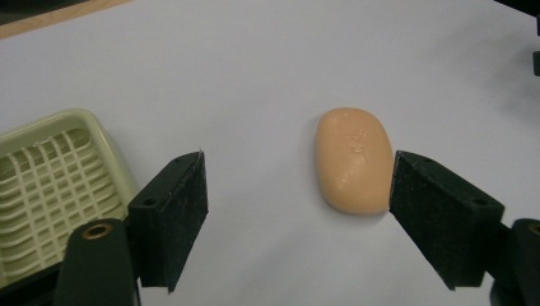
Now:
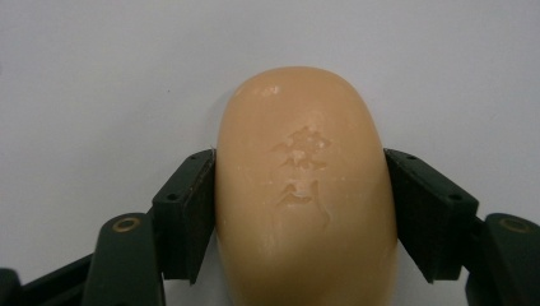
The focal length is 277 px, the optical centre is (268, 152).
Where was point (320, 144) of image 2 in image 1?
[363, 137]
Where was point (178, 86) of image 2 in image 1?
[290, 110]
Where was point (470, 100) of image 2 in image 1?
[435, 136]
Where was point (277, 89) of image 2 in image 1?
[344, 115]
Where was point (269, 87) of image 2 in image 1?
[340, 113]
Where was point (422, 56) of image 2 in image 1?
[412, 114]
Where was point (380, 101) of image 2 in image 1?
[390, 131]
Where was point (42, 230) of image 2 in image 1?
[227, 161]
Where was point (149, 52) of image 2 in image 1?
[275, 94]
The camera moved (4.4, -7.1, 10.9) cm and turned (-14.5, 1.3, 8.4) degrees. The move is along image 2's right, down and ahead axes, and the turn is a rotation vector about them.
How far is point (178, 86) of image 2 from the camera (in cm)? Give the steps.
Match in image 1: (290, 110)
Lens distortion: small
Corrected for the turn = (290, 110) rotated by (14.5, -1.3, -8.4) degrees = (273, 31)
Disparity in x = 273 - 178 = 95 px
Pixels from centre = 273 - 268 = 5 px
Depth = (focal length · move right - pixels from centre · move ahead) / disparity = (277 · 4.4 - 5 · 10.9) / 95 = (1218.8 - 54.5) / 95 = 1164.3 / 95 = 12.3 cm
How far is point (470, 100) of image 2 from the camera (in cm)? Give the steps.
Match in image 1: (435, 136)
Lens distortion: small
Corrected for the turn = (435, 136) rotated by (14.5, -1.3, -8.4) degrees = (427, 38)
Disparity in y = 38 - 100 = -62 px
Pixels from centre = 38 - 152 = -114 px
Depth = (focal length · move down - pixels from centre · move ahead) / disparity = (277 · (-7.1) - (-114) · 10.9) / (-62) = (-1966.7 - (-1242.6)) / (-62) = -724.1 / (-62) = 11.7 cm
